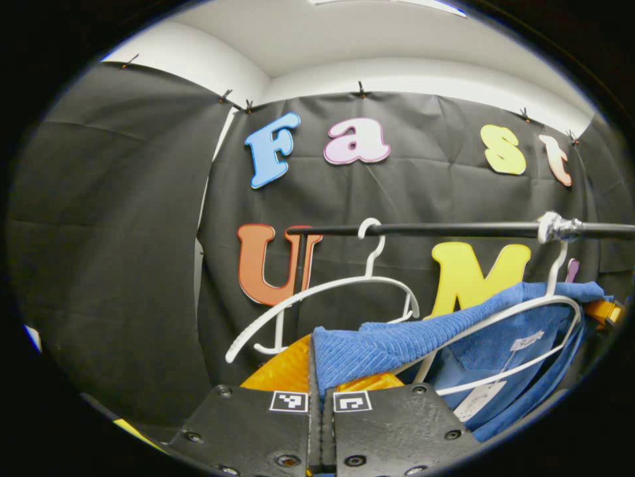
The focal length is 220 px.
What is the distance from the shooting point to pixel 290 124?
68.6 cm

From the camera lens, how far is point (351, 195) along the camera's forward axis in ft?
1.979

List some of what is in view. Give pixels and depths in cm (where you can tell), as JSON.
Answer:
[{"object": "black cloth wall", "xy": [119, 265]}, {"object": "black rail", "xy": [463, 229], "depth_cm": 17.4}, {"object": "empty white hanger", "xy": [316, 289]}, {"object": "white ceiling", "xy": [364, 40]}, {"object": "garment", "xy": [377, 348], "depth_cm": 10.0}]

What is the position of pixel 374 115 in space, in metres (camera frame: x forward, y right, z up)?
(0.607, 0.196, 0.492)

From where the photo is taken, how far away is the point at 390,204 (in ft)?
1.863

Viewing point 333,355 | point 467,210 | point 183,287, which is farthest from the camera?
point 183,287

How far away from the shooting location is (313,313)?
1.932 feet

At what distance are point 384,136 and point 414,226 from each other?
0.531m

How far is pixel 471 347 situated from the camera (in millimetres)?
124

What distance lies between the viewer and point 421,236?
0.713 feet

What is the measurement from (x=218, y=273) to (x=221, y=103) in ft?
2.739

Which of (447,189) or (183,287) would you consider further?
(183,287)

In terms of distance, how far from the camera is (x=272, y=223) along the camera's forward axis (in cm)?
66.6

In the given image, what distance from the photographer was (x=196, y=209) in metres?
0.667

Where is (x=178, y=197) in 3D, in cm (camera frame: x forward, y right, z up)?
(61.0, -48.3, 16.6)

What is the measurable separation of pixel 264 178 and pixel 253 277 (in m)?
0.381

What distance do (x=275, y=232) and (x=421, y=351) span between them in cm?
60.2

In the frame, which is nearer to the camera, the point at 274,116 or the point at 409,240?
the point at 409,240
